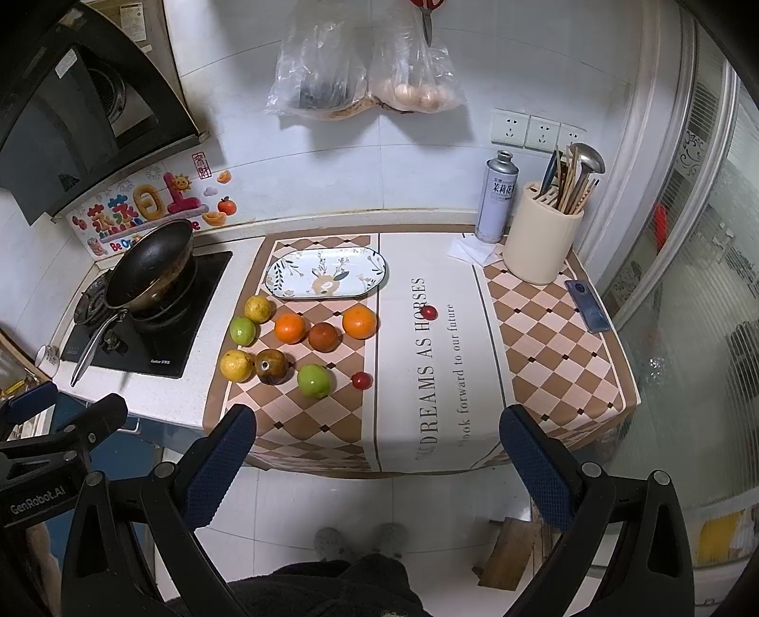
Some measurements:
Suppose a robot drags the phone located at x=587, y=305 a little to the right. Relative to the image, is that toward the centre or away from the centre? Away from the centre.
From the camera's view, does putting your hand on the right side of the phone located at x=587, y=305 and pushing move the phone located at x=587, y=305 toward the green apple located at x=314, y=380? Yes.
If only a small patch of counter is free, is the green apple located at x=314, y=380 the worse one to put there rather than the empty oval floral plate located at x=326, y=274? No.
With columns numbered from the right edge, is the column shift that would bring the spray can located at x=496, y=197 to the centre positive or negative? Positive.
If the aim is to nudge the green apple located at x=314, y=380 so it ends up further from the spray can located at x=496, y=197, should the gripper contact the green apple located at x=314, y=380 on its left or right side from the camera's perspective? Right.
